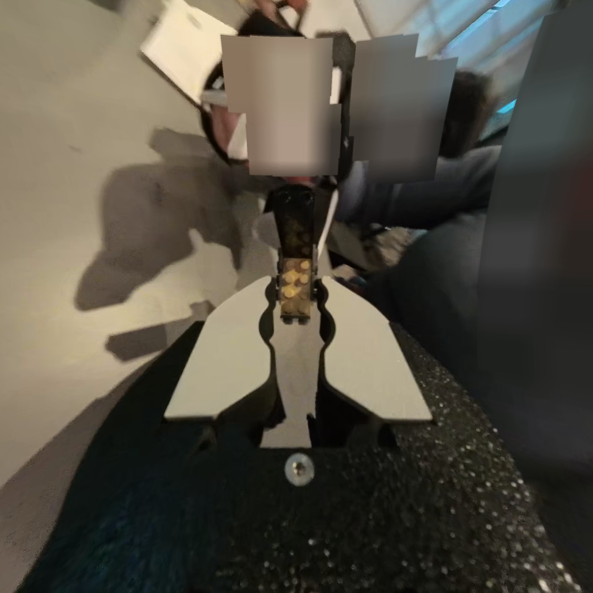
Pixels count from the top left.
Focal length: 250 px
Measured from the camera, point (16, 488) is 9.0 cm away.
Point (224, 288) is farther from the camera than point (238, 494) by 14.6 cm.
Of point (160, 16) and point (348, 321), the more remote from the camera is point (160, 16).
In camera coordinates, point (57, 268) has a depth of 11.9 cm.
Point (23, 190) sits 11.9 cm from the camera.
In the real scene, point (23, 190) and point (224, 288) are separated by 11.4 cm, point to point.
